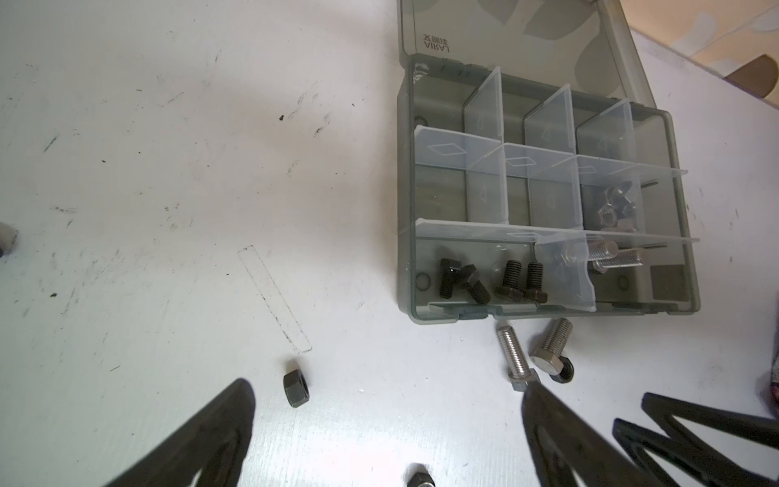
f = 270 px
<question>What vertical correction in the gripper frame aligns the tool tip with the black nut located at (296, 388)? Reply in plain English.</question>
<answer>Move 0.082 m down.</answer>
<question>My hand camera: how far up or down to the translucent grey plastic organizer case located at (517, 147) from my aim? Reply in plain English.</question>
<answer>Nudge it 0.052 m up.</answer>
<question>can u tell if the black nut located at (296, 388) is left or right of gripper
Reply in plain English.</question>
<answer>Left, judging by the image.</answer>
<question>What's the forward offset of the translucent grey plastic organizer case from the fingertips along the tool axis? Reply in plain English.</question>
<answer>Approximately 0.168 m.</answer>
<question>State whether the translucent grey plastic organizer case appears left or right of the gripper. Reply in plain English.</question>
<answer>Pretty sure it's right.</answer>
